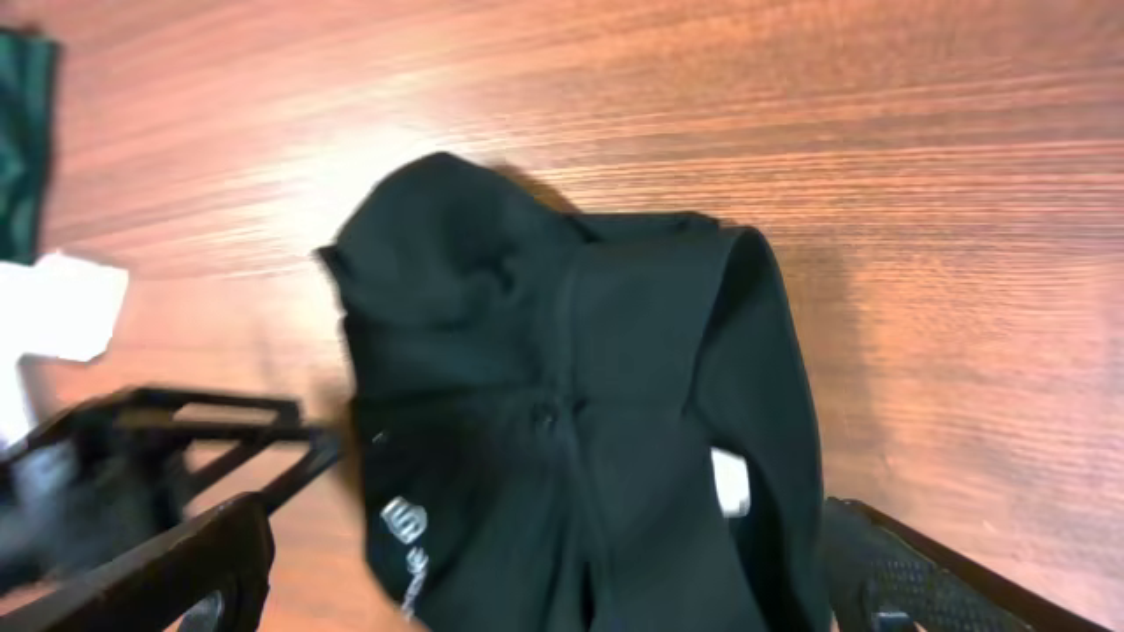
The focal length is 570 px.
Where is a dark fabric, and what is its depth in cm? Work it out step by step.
Position in the image: (571, 341)
Edges: (355, 398), (806, 388)
Apparent size = sqrt((806 - 355)^2 + (398 - 388)^2) = 451 px
Actual size ≈ 21.4 cm
Depth = focal length * actual size / apparent size = 570 * 21.4 / 451 = 27.0 cm
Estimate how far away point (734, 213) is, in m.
0.270
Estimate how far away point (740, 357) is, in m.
0.246
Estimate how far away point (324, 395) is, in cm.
36.0
